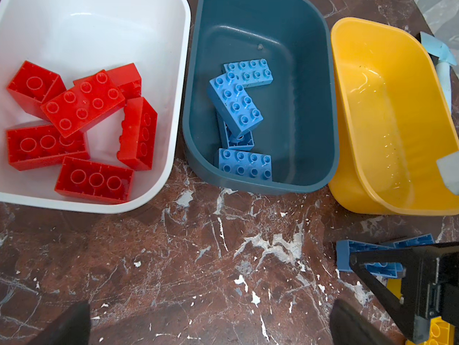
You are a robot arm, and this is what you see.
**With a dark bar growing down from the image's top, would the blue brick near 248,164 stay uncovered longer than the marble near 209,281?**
No.

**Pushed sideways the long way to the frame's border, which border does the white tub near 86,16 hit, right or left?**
Right.

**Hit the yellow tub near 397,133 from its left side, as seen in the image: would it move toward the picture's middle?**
No.

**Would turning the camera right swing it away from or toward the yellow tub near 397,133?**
Toward.

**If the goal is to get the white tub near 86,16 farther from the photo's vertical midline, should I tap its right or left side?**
Right.

